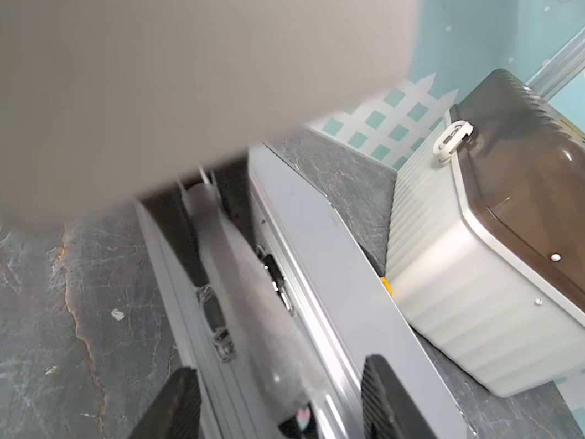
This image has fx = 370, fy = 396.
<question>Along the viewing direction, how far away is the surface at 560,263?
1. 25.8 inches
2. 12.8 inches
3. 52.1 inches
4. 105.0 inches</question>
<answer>2</answer>
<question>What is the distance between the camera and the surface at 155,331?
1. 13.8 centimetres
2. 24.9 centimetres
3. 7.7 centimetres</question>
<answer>2</answer>
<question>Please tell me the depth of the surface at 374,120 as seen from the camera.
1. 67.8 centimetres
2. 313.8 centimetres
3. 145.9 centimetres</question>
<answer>1</answer>
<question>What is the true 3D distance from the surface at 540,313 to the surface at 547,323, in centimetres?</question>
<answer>1.3 centimetres</answer>
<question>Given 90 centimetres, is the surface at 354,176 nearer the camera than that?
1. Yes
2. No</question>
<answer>1</answer>
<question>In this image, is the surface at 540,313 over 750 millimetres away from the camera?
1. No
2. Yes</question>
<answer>1</answer>
